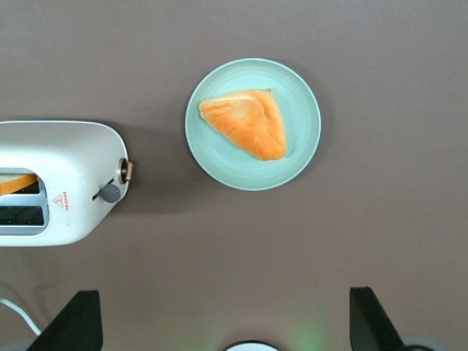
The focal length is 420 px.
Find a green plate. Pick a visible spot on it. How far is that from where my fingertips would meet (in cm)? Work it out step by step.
Where the fingertips would meet: at (229, 285), depth: about 15.5 cm
Green plate: at (308, 111), depth: about 62.2 cm
Ahead = object depth - fingertip depth = 62.2 - 15.5 = 46.7 cm
Right of the fingertips: about 8.7 cm
Down from the fingertips: about -9.6 cm
Distance = sqrt(ahead^2 + right^2 + down^2) = sqrt(46.7^2 + 8.7^2 + (-9.6)^2) = 48.5 cm
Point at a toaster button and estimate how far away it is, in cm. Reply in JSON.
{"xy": [110, 192], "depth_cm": 53.2}
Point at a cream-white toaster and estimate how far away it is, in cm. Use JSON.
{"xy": [66, 163], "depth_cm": 50.0}
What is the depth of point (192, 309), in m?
0.725
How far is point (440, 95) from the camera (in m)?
0.626
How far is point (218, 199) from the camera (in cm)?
67.3
